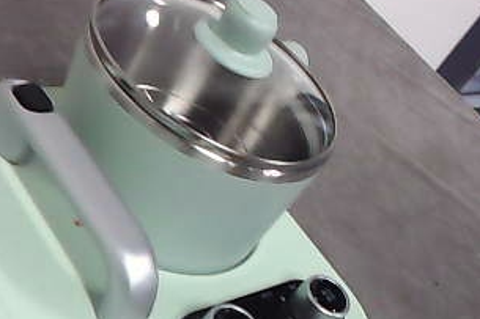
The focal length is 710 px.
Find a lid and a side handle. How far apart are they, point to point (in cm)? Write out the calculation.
Lid: at (199, 65), depth ≈ 39.0 cm
Side handle: at (19, 123), depth ≈ 33.4 cm
Offset in the image plane ≈ 9.3 cm
Depth offset = 39.0 − 33.4 = 5.6 cm
Distance = √(offset in the image plane² + depth offset²) = √(9.3² + 5.6²) = 10.9 cm
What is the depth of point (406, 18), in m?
1.340
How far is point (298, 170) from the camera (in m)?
0.379
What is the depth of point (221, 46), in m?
0.382
